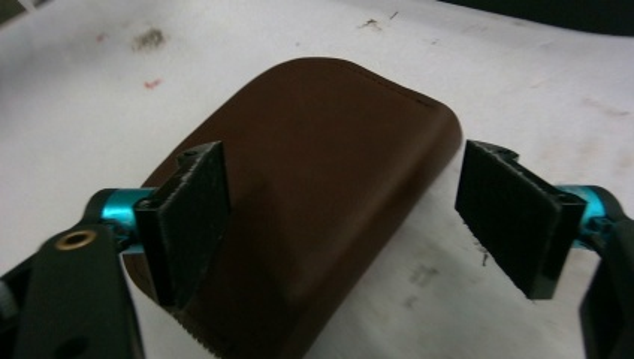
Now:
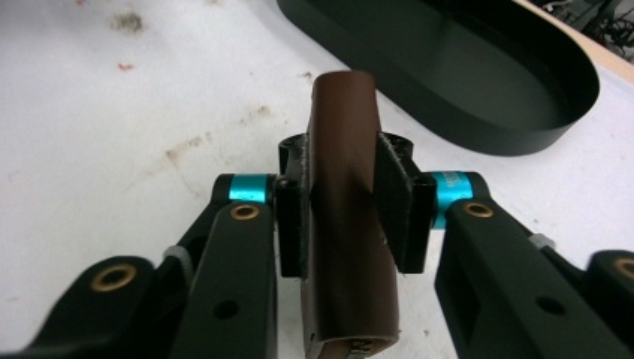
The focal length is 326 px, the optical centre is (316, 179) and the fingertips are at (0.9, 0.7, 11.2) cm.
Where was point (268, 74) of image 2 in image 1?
[319, 37]
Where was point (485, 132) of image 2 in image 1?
out of view
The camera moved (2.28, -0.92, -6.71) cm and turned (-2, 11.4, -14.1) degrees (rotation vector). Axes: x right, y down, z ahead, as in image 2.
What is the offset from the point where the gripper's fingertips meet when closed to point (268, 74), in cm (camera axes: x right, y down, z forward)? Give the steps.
Match in image 1: (319, 37)
Lens distortion: small
Without the rotation = (319, 37) rotated by (2, -11.4, 14.1) degrees = (291, 19)
Parallax in y = 19 − 74 = -55 px
Pixels from centre = 19 − 179 = -160 px
Depth = (focal length × move down − pixels from centre × move ahead) ÷ parallax = (326 × (-0.92) − (-160) × (-6.71)) ÷ (-55) = (-299.92 − 1073.6) ÷ (-55) = -1373.52 ÷ (-55) = 25.0 cm
Right of the camera = (x − centre x) × depth ÷ focal length = (268 − 316) × 25.0 ÷ 326 = -3.7 cm
Down from the camera = (y − centre y) × depth ÷ focal length = (74 − 179) × 25.0 ÷ 326 = -8.1 cm
Offset = (right, down, depth) − fingertips = (-3.7, -8.1, 25.0) − (0.9, 0.7, 11.2) = (-4.6, -8.8, 13.8) cm
Between the fingers? no
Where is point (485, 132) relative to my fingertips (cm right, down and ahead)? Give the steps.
Match in image 1: out of view, so can't triangulate
Estimated depth ≈ 21.4 cm
Right of the camera = (x − centre x) × depth ÷ focal length = (485 − 316) × 21.4 ÷ 326 = 11.1 cm
Down from the camera = (y − centre y) × depth ÷ focal length = (132 − 179) × 21.4 ÷ 326 = -3.1 cm
Offset = (right, down, depth) − fingertips = (11.1, -3.1, 21.4) − (0.9, 0.7, 11.2) = (10.2, -3.8, 10.2) cm
Between the fingers? no
